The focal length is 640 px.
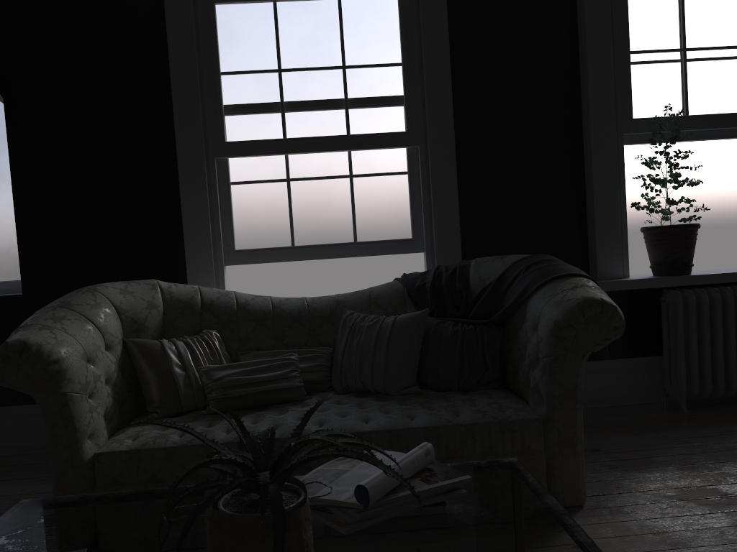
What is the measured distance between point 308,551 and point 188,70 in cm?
371

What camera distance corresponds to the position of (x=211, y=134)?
4.21m

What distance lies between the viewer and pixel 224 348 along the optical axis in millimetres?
3571

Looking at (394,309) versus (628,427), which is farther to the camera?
(628,427)

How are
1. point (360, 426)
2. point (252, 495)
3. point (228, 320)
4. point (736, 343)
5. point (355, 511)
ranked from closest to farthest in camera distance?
point (252, 495) < point (355, 511) < point (360, 426) < point (228, 320) < point (736, 343)

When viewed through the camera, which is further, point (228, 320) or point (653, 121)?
point (653, 121)

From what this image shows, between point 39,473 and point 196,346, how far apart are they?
1415mm

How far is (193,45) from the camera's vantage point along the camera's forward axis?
4.15 m

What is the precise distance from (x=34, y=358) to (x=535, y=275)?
7.77 feet

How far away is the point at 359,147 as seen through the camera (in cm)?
428

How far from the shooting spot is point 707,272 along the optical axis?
4395mm

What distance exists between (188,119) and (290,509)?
3518 millimetres

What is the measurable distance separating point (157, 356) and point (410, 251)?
1.85 meters

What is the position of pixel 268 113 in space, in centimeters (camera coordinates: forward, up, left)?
(425, 117, 67)

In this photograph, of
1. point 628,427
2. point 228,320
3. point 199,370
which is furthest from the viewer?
point 628,427

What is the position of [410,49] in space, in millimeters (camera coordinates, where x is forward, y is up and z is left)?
(4259, 1601, -281)

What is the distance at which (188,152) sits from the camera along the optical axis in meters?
4.18

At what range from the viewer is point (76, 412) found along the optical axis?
276cm

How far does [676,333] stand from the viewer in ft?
13.8

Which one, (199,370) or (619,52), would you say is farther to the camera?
(619,52)

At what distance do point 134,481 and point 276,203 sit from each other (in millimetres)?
2148

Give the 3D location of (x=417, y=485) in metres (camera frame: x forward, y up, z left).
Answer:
(1.52, -0.47, -0.12)

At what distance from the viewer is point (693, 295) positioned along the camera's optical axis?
4.18m
